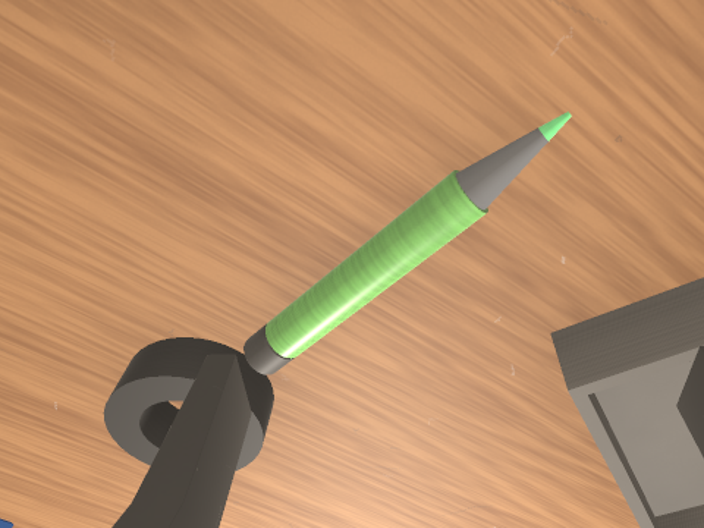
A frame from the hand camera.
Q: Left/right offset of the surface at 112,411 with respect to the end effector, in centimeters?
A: left: 11.4 centimeters
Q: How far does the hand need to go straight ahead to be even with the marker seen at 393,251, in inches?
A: 2.5 inches
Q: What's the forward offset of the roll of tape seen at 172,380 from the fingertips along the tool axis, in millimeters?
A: 59 millimeters
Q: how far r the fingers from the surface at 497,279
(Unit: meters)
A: 0.086 meters
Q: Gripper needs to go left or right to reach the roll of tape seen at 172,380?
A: left
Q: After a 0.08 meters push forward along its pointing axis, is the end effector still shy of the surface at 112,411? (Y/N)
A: N
